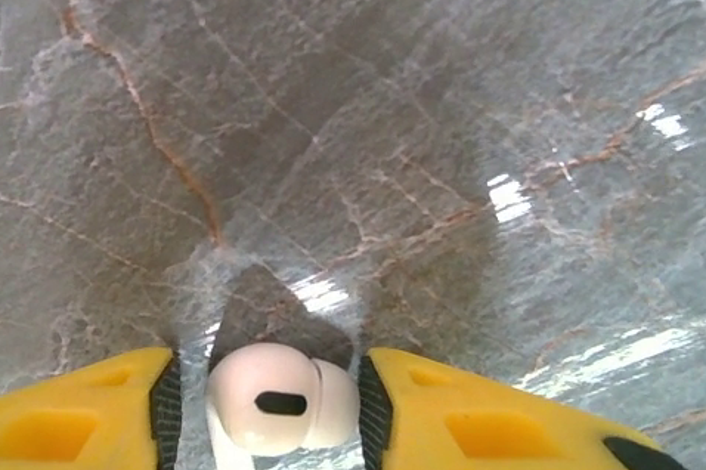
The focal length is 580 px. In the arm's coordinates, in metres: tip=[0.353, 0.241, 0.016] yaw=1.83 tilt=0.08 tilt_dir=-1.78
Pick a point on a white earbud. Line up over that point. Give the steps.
White earbud: pixel (271, 401)
Going straight down, the gripper lands at: (271, 373)
Offset right in the image ≈ 0.000 m
Offset up in the image ≈ 0.005 m (as if seen from straight overhead; perspective puts the point's pixel below the landing spot)
Image right, in the arm's axes = (cos(yaw), sin(yaw)) = (cos(1.83), sin(1.83)) = (-0.256, 0.967)
Image up, in the arm's axes = (-sin(yaw), cos(yaw)) = (-0.967, -0.256)
Move = offset right × image right + offset up × image up = 0.000 × (-0.256, 0.967) + 0.005 × (-0.967, -0.256) = (-0.005, -0.001) m
Goal = tip + move = (0.353, 0.241) + (-0.005, -0.001) = (0.348, 0.240) m
Length of the move = √((-0.005)² + (-0.001)²) = 0.005 m
Lined up to begin with (within 0.02 m)? 0.005 < 0.02, so yes
